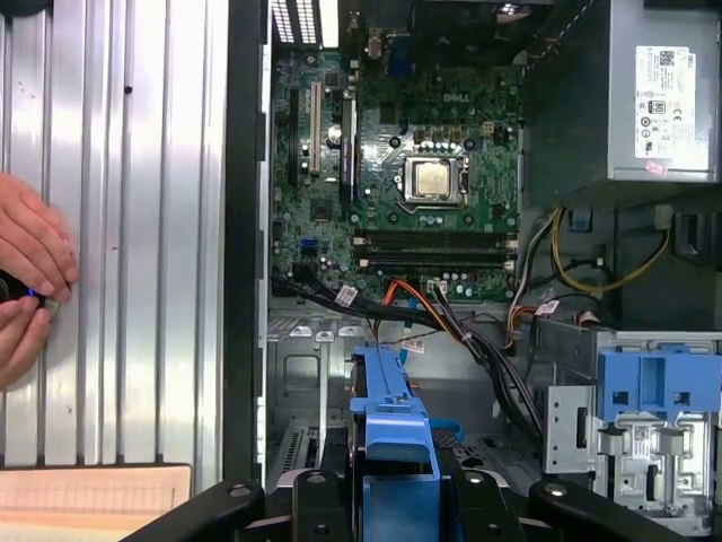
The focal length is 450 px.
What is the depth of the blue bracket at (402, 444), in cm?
12.6
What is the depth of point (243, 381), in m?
0.285
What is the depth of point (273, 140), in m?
0.435
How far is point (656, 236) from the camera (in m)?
0.397
